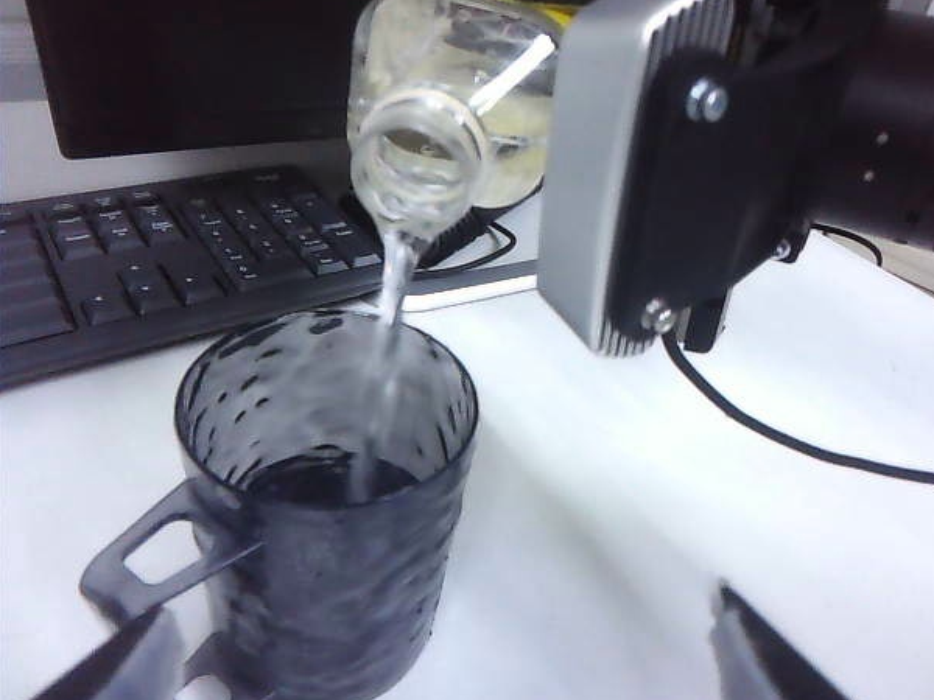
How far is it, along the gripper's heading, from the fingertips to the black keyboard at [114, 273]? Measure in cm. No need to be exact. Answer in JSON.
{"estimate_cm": 23}

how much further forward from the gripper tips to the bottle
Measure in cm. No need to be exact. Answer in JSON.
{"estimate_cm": 12}

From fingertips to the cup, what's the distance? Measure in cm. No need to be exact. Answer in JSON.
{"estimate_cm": 9}

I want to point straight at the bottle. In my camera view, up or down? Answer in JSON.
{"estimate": "up"}

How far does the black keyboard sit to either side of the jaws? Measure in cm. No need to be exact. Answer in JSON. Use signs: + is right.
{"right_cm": -17}

